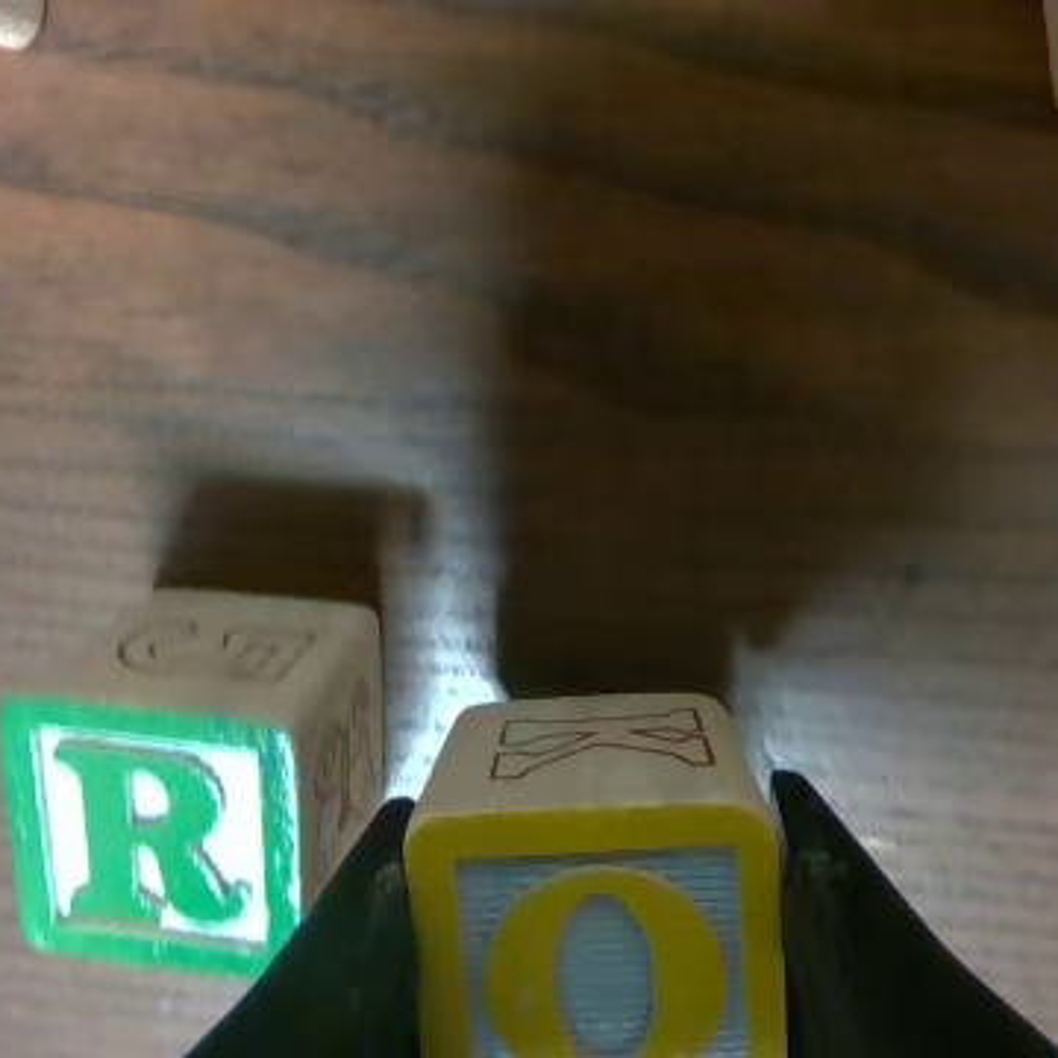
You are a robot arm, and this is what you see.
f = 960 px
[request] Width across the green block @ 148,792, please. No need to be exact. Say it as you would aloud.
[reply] three centimetres
